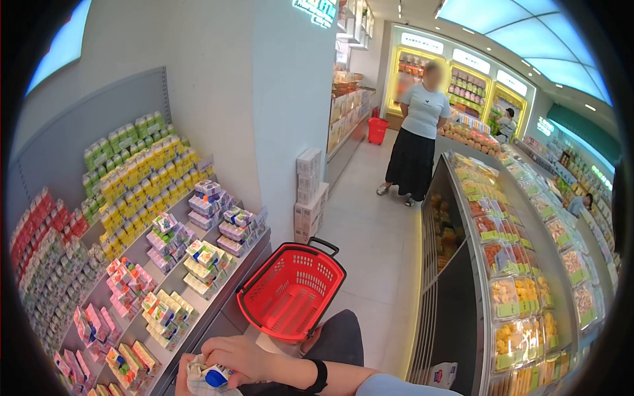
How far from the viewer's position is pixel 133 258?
1.927ft

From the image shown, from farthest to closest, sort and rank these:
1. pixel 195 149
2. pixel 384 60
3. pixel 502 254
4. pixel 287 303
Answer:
pixel 384 60
pixel 287 303
pixel 195 149
pixel 502 254

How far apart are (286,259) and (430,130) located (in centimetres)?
169.0

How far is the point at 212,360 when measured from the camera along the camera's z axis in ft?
0.68

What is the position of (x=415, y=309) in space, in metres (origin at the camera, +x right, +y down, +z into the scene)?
(0.666, 0.708, 1.155)

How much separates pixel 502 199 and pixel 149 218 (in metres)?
1.95

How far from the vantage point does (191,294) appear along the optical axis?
2.196ft

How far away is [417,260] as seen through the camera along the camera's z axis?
4.986 ft

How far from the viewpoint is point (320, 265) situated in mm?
1052

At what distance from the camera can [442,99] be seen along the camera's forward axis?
1524 mm

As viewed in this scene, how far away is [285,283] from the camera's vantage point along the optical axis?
116.1 cm

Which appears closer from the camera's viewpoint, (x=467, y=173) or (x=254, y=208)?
(x=254, y=208)

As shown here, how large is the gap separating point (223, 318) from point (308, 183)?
34.85 inches

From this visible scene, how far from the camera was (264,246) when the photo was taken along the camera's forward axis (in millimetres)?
987

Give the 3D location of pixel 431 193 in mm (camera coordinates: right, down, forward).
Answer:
(1162, -138, 1866)

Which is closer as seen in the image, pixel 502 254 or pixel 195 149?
pixel 502 254

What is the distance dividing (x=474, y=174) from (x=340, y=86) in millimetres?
1466

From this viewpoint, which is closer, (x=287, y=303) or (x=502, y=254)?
(x=502, y=254)

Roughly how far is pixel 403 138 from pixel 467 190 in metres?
0.98

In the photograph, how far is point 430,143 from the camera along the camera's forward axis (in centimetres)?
169.6

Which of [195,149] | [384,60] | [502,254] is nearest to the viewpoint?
[502,254]

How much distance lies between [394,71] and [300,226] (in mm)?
5356

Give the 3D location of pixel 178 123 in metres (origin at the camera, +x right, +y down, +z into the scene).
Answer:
(-0.744, -0.444, 0.830)
